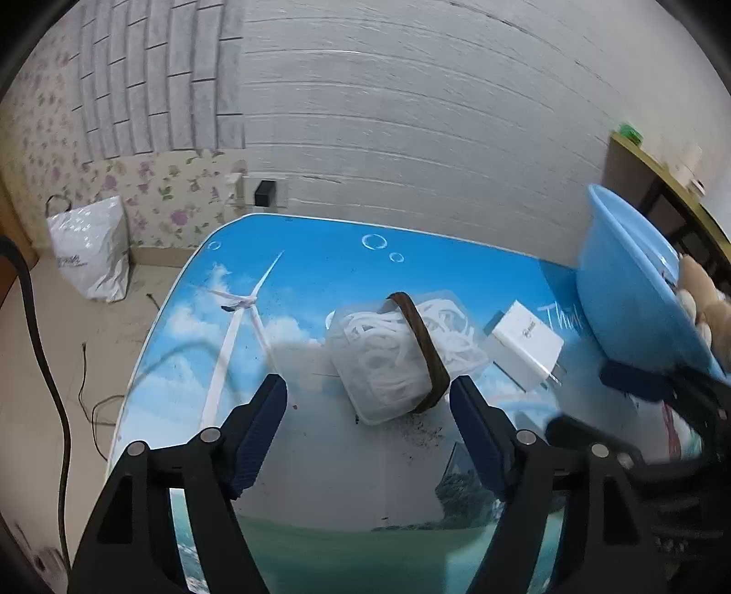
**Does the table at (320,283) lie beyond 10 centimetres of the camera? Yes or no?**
yes

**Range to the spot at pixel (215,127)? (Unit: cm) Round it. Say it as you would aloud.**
forty-nine centimetres

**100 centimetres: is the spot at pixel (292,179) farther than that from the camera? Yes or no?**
no

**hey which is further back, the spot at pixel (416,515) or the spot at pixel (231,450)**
the spot at pixel (416,515)

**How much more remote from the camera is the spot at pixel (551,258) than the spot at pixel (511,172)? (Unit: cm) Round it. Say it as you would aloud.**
twenty-one centimetres

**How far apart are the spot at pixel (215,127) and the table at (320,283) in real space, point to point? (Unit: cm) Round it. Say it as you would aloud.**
sixty centimetres

